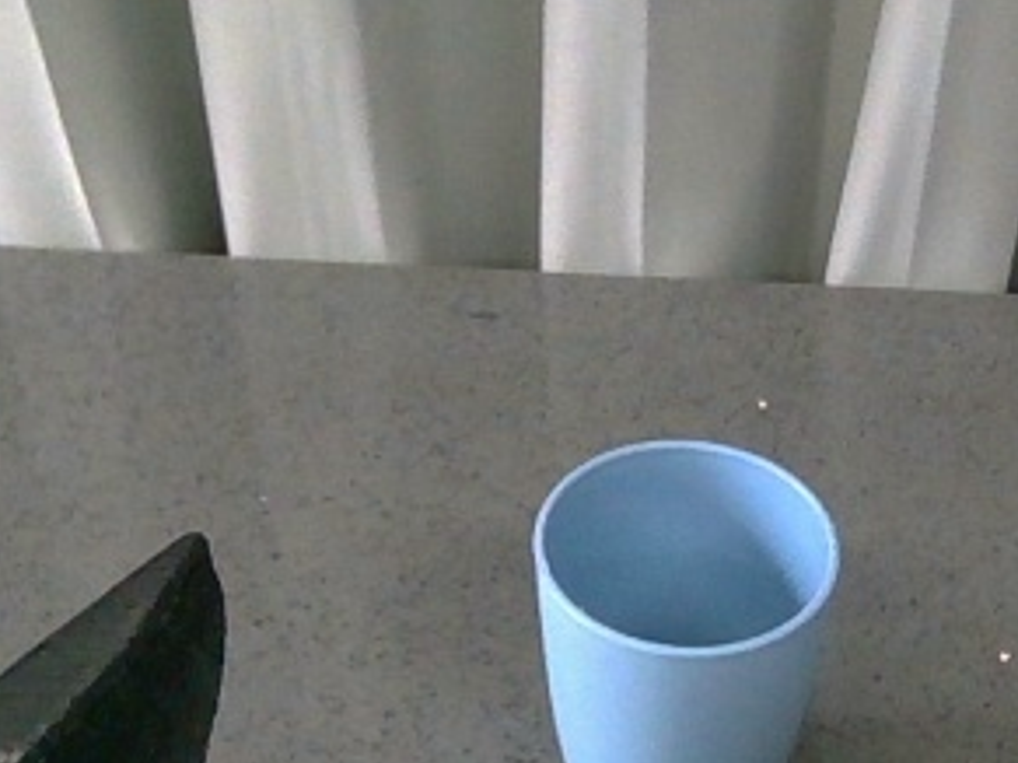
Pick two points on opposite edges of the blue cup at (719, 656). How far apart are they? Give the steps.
Real span ≈ 6.7 cm
Edges: (547, 656), (816, 656)
Apparent span = 816 - 547 = 269 px
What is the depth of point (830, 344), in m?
0.623
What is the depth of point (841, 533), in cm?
51.7
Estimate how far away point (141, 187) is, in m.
0.671
